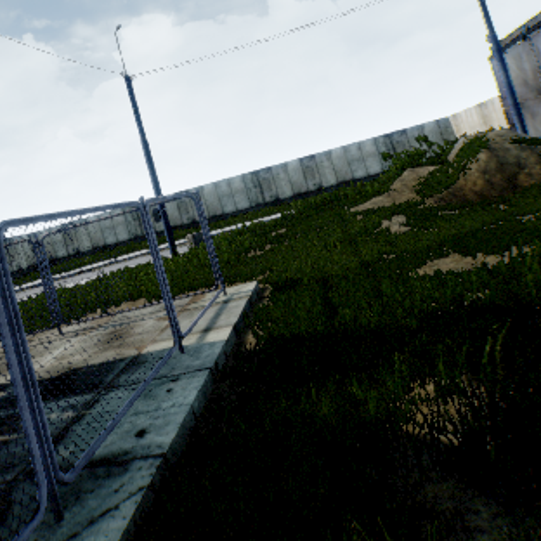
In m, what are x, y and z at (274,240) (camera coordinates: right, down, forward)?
(0.05, -0.99, 16.74)

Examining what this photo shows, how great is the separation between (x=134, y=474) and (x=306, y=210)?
13923 mm

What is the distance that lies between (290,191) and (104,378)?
129 feet

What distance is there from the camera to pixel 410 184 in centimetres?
1719

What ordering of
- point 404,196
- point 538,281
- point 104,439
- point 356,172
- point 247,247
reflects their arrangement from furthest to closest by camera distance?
point 356,172 > point 404,196 > point 247,247 > point 538,281 > point 104,439

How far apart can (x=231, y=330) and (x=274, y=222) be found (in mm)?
10945

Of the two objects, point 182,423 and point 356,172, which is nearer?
point 182,423

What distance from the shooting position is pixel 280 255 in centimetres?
1360

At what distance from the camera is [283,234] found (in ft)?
56.5

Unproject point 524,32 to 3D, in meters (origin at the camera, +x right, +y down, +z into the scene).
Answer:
(11.69, -11.20, 26.05)

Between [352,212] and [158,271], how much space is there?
31.2 ft

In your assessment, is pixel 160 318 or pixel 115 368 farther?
pixel 160 318

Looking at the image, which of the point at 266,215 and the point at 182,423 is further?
the point at 266,215

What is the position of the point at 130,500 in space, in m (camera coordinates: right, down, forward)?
(-1.03, 1.60, 4.21)

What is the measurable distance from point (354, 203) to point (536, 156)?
5.04 meters

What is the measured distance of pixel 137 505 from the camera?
4.13 m

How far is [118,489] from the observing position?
440 cm

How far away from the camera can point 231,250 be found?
1542cm

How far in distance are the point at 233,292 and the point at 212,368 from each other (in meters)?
4.73

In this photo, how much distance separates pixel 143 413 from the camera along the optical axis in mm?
5880

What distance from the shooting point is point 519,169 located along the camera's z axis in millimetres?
16123

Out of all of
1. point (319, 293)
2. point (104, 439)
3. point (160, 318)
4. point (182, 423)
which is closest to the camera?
point (104, 439)

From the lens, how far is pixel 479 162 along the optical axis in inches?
644
